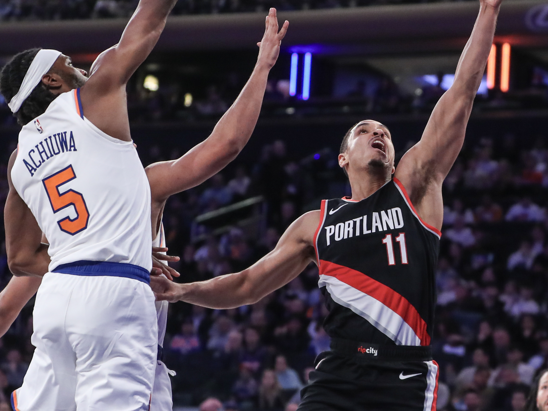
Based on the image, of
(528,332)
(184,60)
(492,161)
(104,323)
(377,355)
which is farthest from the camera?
(184,60)

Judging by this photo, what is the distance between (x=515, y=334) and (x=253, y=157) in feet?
30.9

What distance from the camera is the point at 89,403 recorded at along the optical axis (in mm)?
4510

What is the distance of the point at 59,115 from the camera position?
15.6ft

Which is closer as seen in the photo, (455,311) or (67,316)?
(67,316)

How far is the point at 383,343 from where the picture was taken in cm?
543

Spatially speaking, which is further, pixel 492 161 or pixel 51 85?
pixel 492 161

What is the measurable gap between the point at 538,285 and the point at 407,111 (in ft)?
22.6

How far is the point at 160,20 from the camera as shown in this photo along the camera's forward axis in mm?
4738

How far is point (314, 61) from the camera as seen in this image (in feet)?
80.8

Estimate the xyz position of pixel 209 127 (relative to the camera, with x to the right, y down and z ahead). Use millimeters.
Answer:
(-1242, -1512, 23843)

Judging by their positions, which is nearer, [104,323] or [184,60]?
[104,323]

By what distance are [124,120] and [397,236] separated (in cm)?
143

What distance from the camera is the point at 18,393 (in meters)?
4.77

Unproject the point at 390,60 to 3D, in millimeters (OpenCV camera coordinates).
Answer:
(2425, -3006, 25506)

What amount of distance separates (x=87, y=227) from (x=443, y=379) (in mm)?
10502

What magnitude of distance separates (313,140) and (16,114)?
1871 cm

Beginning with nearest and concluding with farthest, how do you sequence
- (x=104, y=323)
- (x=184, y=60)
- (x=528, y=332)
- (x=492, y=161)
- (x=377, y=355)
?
(x=104, y=323)
(x=377, y=355)
(x=528, y=332)
(x=492, y=161)
(x=184, y=60)

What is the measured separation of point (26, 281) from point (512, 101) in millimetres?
18107

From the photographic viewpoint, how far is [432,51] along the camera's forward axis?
81.3 ft

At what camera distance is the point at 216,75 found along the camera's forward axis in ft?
86.5

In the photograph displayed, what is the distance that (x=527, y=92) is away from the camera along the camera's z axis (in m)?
22.5

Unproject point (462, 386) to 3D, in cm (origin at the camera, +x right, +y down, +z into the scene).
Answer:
(219, 210, 1426)
